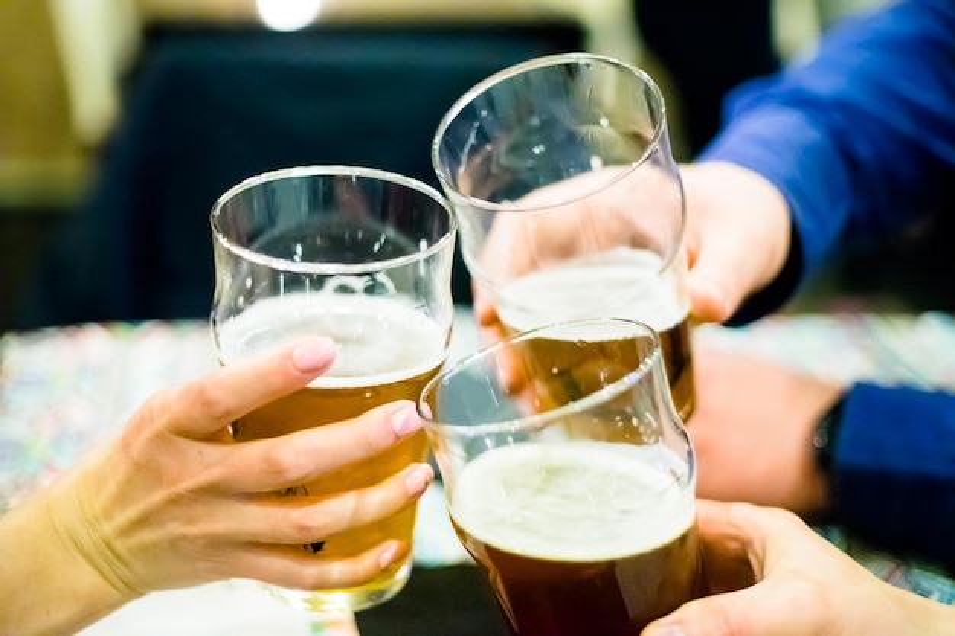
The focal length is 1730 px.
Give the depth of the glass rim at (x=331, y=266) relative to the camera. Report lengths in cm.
64.0
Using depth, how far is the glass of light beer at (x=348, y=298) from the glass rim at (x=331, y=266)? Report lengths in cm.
4.0
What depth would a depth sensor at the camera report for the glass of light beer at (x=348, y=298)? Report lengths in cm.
67.8
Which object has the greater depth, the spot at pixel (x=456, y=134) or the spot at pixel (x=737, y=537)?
spot at pixel (x=456, y=134)
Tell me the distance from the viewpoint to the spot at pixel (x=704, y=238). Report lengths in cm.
82.7
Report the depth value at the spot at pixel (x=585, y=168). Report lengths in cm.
78.7
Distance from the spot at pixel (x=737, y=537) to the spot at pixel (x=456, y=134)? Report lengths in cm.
21.3
